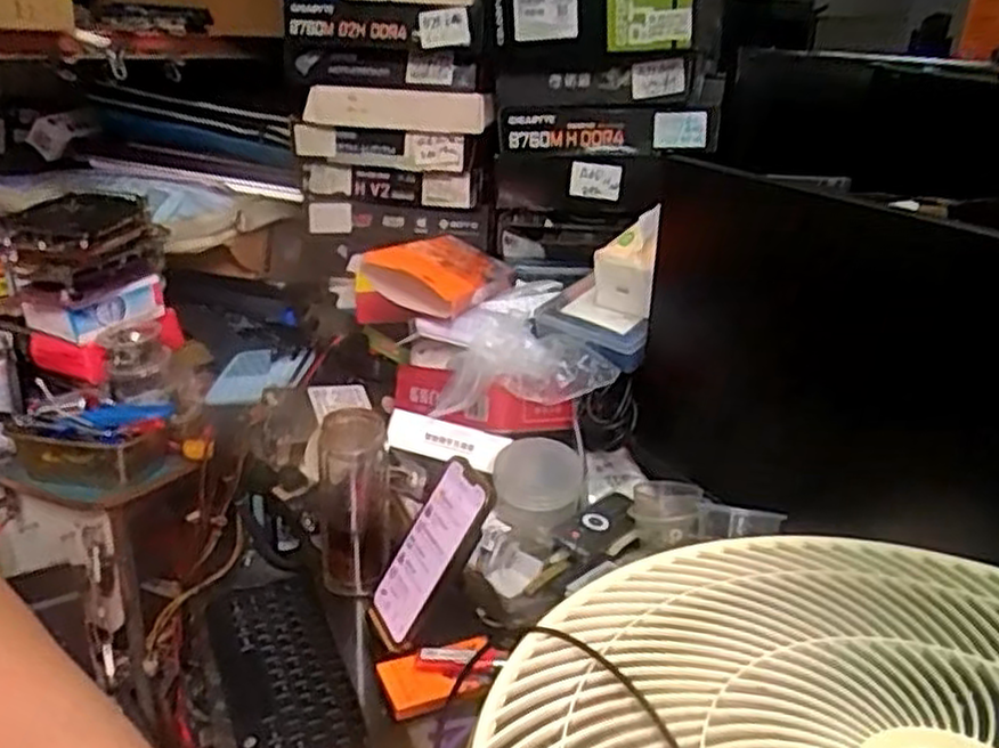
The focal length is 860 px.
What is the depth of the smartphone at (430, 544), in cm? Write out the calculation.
Edge pixels: (480, 474), (383, 643)
Real span across the view: about 17.1 cm
Span in the image = sqrt((480 - 383)^2 + (643 - 474)^2) = 195 px
Depth = focal length * real span / span in the image = 860 * 17.1 / 195 = 75.4 cm
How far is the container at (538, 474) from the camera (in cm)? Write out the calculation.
Edge pixels: (491, 474), (584, 474)
Real span across the view: about 8.8 cm
Span in the image = 584 - 491 = 93 px
Depth = focal length * real span / span in the image = 860 * 8.8 / 93 = 81.4 cm
